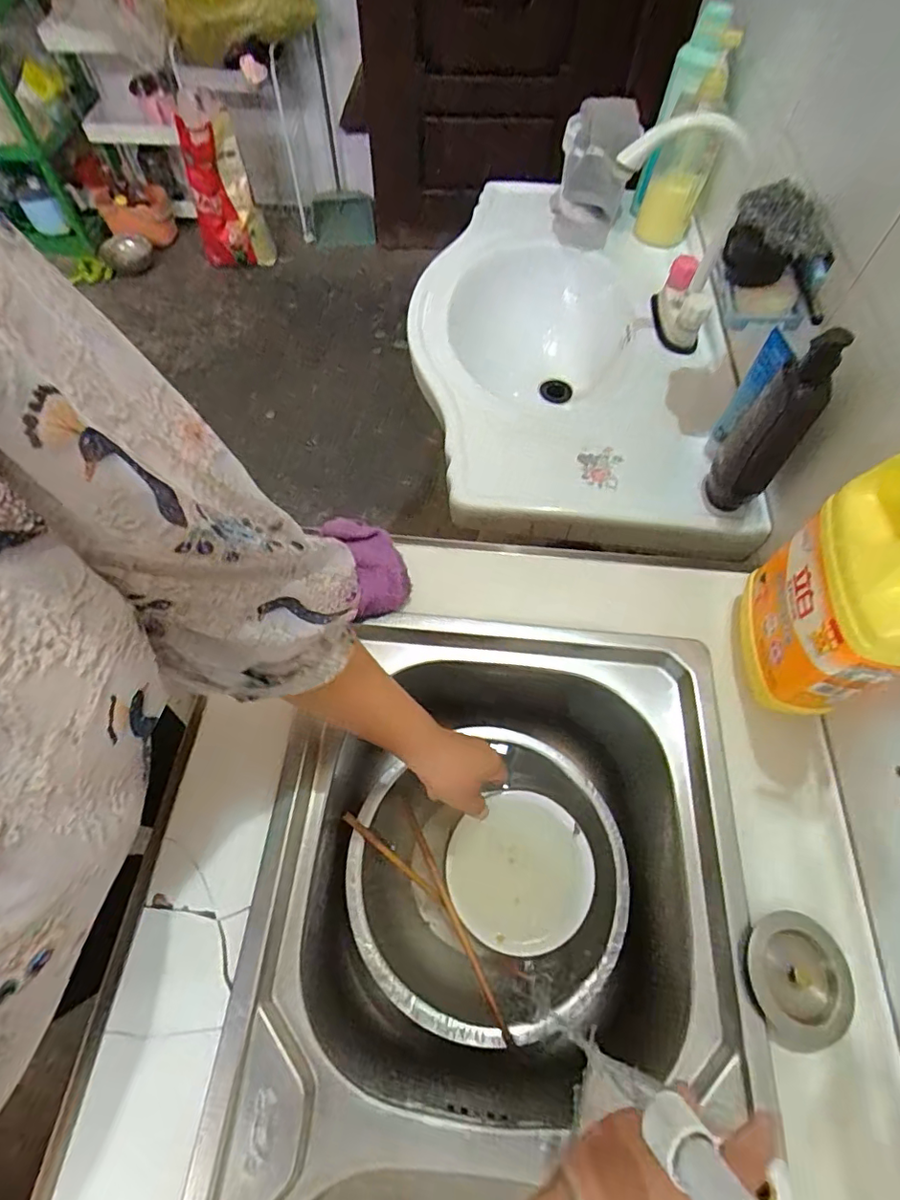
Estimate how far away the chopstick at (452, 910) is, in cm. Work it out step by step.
Edge pixels: (405, 809), (512, 1046)
True size ~ 26.0 cm
Size in pixels = sqrt((512 - 405)**2 + (1046 - 809)**2) = 260 px
Focal length ~ 540 px
Distance from the camera = focal length * true size / size in pixels = 540 * 26.0 / 260 = 54.0 cm
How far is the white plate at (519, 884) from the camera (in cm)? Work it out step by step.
Edge pixels: (519, 791), (520, 959)
True size ~ 17.4 cm
Size in pixels = sqrt((520 - 519)**2 + (959 - 791)**2) = 168 px
Distance from the camera = focal length * true size / size in pixels = 540 * 17.4 / 168 = 55.9 cm
